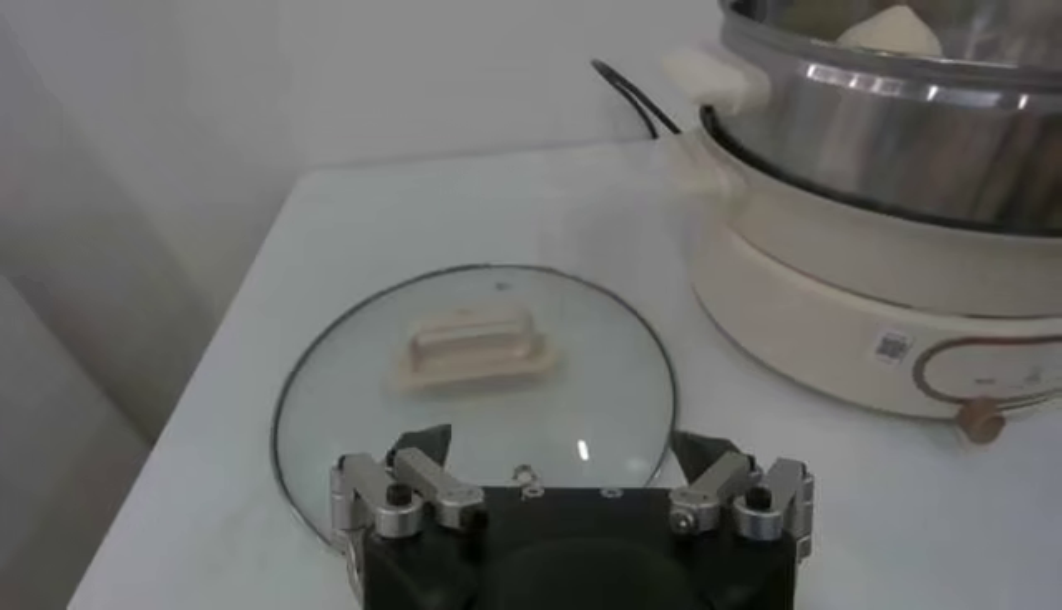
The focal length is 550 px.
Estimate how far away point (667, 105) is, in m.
0.661
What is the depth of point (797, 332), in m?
0.347
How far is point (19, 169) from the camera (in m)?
0.583
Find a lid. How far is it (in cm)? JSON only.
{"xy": [500, 350], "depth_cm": 36.8}
